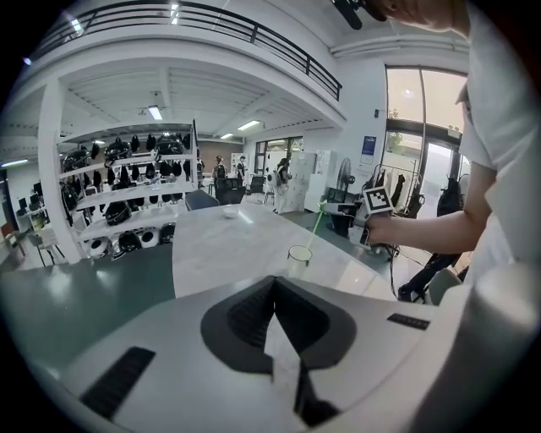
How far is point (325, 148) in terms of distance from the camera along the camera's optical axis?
3.310m

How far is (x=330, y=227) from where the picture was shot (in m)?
2.552

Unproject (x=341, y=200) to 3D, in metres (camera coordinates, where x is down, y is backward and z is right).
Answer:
(-0.388, -3.106, 1.786)

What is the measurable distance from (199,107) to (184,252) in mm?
3977

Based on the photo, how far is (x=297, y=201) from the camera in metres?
3.865

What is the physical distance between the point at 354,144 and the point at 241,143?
4.738m

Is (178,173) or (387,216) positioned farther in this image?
(178,173)

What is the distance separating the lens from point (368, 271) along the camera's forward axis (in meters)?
0.452

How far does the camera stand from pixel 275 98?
197.5cm

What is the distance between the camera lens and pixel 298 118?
331.7 centimetres

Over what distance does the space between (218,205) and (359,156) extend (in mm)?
3332

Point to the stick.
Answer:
(317,223)

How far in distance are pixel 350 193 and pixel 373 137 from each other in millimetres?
1502

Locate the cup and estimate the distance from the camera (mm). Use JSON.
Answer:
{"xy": [299, 256], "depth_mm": 403}

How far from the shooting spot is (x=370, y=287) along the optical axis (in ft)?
1.208

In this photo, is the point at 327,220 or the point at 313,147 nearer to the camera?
the point at 327,220

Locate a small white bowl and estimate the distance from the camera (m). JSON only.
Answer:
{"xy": [230, 213], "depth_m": 0.786}

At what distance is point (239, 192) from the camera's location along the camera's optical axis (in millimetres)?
1948

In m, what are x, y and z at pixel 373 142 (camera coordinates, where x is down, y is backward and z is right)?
(-1.735, -2.313, 2.373)

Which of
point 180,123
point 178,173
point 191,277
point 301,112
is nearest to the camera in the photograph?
point 191,277
